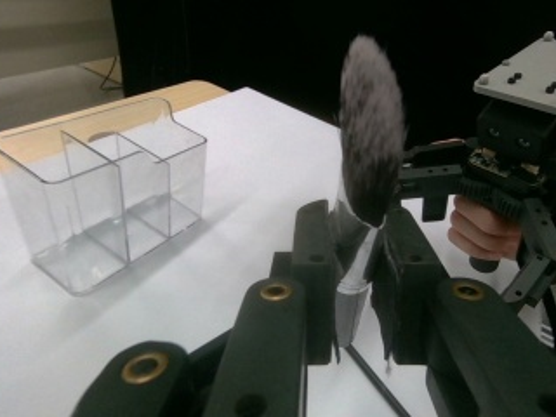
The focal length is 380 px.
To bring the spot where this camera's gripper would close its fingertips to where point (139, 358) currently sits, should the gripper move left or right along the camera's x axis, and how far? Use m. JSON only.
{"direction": "left", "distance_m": 0.042}

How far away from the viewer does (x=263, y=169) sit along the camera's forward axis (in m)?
0.455

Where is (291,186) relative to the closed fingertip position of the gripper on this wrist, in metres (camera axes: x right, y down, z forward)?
(-0.005, -0.032, 0.323)

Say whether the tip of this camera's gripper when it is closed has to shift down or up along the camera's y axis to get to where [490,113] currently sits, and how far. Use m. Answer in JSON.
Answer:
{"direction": "up", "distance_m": 0.065}

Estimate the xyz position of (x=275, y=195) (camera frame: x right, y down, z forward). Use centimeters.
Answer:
(-0.2, -1.4, 41.8)

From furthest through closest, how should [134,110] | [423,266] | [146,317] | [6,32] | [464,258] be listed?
1. [6,32]
2. [464,258]
3. [134,110]
4. [146,317]
5. [423,266]

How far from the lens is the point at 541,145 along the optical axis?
7.84 inches

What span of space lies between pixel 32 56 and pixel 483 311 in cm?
167.4

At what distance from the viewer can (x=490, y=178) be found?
0.751ft

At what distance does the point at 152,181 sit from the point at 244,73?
988mm

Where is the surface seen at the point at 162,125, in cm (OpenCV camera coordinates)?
(-9.7, -7.0, 33.2)

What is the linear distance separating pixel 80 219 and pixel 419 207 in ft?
1.153

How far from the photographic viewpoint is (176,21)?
122.9cm

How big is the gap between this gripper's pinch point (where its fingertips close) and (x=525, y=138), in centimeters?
16.1

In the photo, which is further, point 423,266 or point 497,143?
point 497,143

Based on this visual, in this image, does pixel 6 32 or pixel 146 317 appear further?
pixel 6 32

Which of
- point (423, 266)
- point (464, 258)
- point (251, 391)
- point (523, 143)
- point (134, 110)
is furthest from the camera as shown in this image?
point (464, 258)

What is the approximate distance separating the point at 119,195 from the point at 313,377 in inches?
7.16

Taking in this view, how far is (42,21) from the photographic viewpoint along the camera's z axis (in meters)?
1.357

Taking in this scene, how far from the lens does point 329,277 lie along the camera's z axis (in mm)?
75

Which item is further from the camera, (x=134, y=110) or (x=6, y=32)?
(x=6, y=32)

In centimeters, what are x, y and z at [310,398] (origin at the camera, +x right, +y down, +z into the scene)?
(2.2, 12.6, 24.7)

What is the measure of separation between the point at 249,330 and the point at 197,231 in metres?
0.300

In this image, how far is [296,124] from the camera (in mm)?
564

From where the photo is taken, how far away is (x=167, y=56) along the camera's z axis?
4.287 ft

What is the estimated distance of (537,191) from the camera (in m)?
0.215

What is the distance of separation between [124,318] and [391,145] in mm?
260
